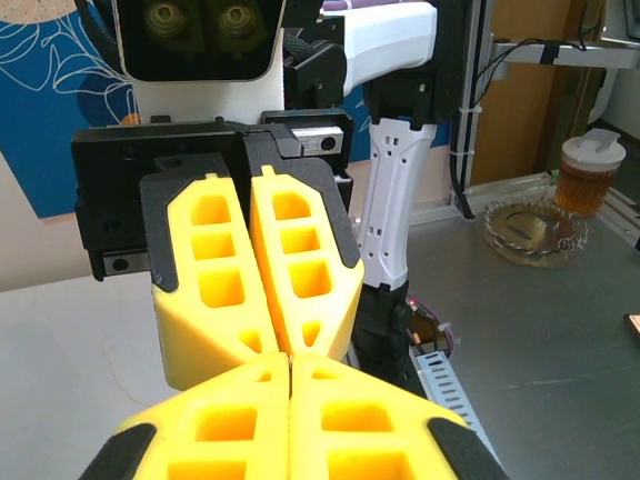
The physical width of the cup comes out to 88 millimetres.
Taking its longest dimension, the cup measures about 148 millimetres.
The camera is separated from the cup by 720 millimetres.
